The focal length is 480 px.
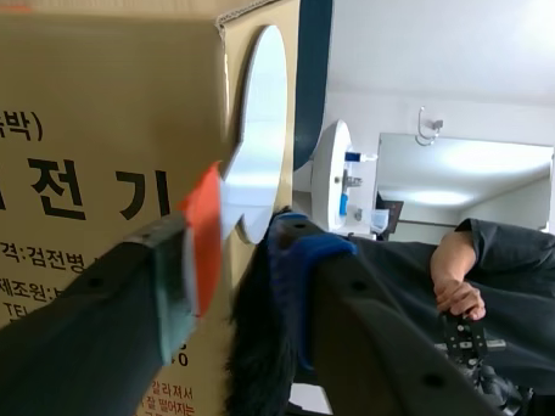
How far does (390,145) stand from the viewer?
2.66 metres

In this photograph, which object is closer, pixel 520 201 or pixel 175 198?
pixel 175 198

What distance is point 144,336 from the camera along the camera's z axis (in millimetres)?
90

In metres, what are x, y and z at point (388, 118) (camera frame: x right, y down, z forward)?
(0.609, -0.488, 2.601)

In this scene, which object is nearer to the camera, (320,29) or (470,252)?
(320,29)

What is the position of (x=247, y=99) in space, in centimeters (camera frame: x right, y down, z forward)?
(-0.8, -2.9, 12.7)

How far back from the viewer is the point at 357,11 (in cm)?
185.6

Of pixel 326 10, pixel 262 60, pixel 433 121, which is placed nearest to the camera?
pixel 262 60

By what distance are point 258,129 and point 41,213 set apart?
0.07m

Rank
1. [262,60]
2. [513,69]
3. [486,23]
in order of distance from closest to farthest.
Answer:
1. [262,60]
2. [486,23]
3. [513,69]

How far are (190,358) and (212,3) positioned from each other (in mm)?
115

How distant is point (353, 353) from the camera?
0.08 metres

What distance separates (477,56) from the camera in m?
2.05

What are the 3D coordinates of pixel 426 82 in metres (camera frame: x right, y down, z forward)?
(0.753, -0.636, 2.395)

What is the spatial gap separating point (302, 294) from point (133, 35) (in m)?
0.07

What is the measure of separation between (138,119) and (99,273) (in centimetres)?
5.5

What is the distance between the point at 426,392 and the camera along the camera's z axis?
0.06 metres

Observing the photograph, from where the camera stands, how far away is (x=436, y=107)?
8.357 feet

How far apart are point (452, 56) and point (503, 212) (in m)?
1.13

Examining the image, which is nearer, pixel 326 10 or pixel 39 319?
pixel 39 319

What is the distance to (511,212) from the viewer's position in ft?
8.88

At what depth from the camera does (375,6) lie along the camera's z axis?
71.20 inches
